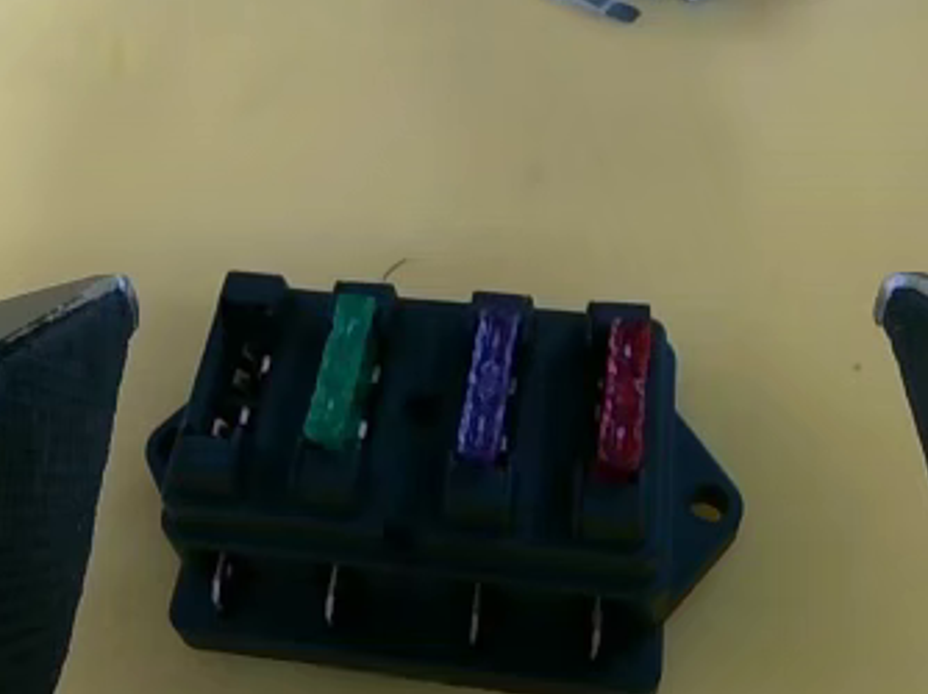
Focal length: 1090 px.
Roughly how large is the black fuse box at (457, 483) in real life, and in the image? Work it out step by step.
Actual size ≈ 8.3 cm
Edges: (148, 445), (738, 519)
Size in the image = √((738 − 148)² + (519 − 445)²) = 595 px
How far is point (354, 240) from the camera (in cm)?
18.6
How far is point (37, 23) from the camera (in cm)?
22.1
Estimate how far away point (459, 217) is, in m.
0.187
